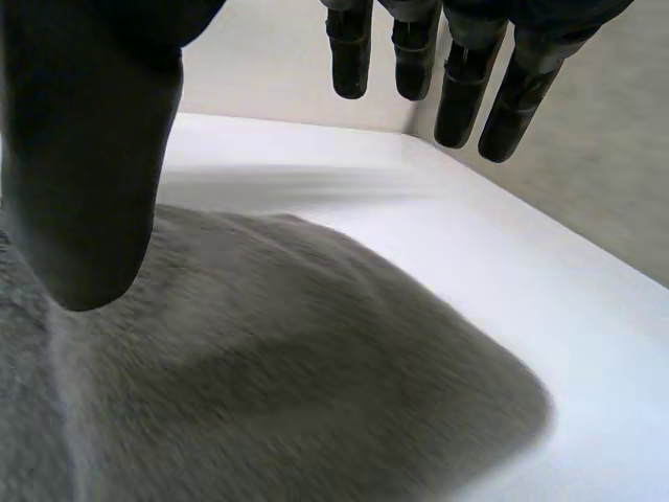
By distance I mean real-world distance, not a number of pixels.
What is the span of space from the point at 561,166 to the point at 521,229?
0.15 meters

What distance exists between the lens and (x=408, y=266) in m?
0.39

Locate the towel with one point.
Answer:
(281, 377)

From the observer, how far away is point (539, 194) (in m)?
0.65

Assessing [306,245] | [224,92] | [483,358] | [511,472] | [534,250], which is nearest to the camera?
[511,472]

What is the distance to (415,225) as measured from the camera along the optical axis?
47.4 cm

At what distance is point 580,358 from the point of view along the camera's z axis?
0.34 m

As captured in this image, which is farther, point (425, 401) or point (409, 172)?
point (409, 172)

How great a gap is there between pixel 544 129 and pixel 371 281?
46.6 cm

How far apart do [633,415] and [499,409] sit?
0.392 ft

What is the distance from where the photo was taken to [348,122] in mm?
767

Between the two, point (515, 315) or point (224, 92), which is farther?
point (224, 92)

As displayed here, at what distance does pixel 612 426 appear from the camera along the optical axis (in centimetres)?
28.1

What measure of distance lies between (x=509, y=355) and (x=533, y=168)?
0.44 metres

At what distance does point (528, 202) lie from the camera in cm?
66.1

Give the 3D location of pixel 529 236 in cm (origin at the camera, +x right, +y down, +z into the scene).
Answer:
(26.0, -1.4, 53.8)

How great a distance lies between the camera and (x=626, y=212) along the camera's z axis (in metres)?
0.55

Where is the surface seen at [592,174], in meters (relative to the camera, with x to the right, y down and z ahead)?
(0.372, -0.105, 0.581)
